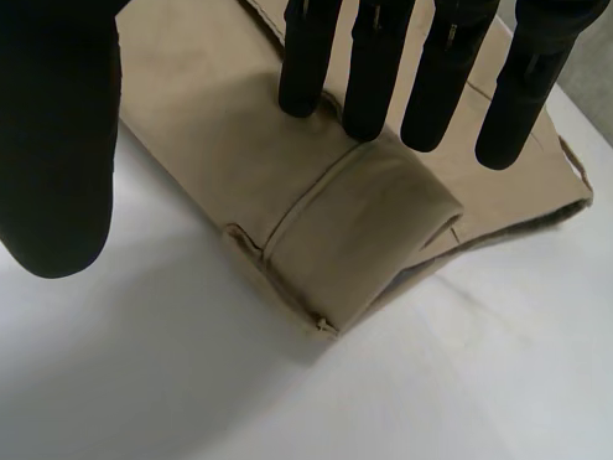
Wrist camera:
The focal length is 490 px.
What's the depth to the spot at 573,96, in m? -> I'd estimate 0.661 m.
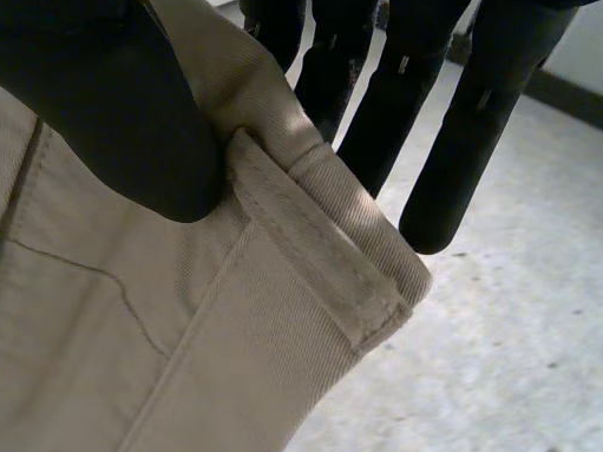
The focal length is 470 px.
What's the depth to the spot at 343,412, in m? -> I'd estimate 0.543 m.
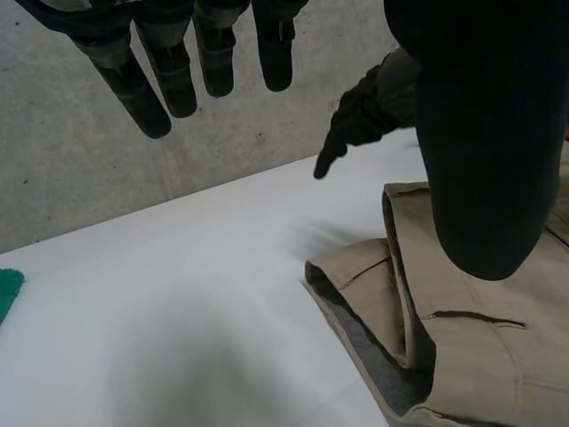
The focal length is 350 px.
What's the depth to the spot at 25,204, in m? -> I'd estimate 0.555 m.
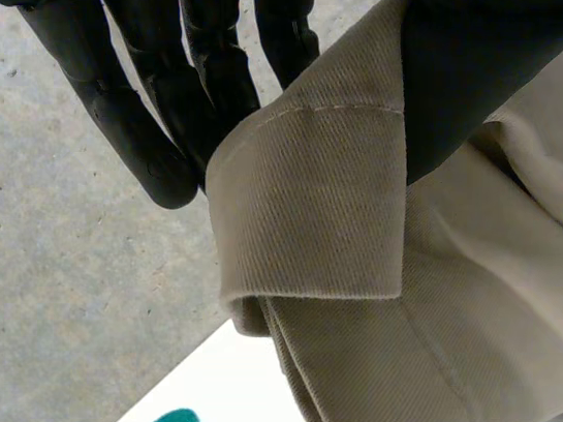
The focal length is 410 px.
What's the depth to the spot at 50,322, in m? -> I'd estimate 0.578 m.
